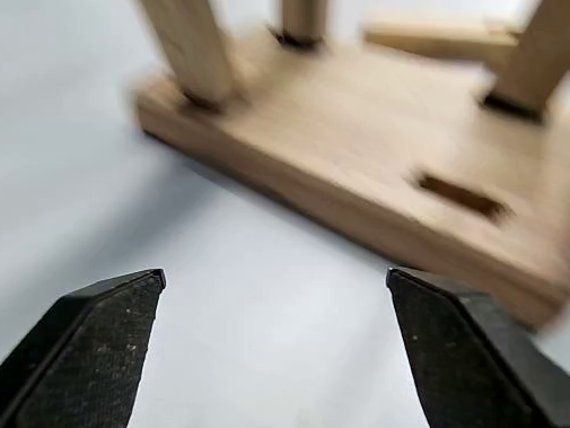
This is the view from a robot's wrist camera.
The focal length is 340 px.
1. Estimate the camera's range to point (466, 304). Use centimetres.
Maybe 6.6 centimetres.
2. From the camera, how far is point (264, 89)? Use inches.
I'd estimate 9.0 inches.
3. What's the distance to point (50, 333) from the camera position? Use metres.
Roughly 0.056 metres.
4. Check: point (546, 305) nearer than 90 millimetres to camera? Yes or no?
no
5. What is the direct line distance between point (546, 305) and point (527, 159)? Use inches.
Approximately 3.1 inches.
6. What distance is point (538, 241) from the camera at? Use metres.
0.146 metres or so.
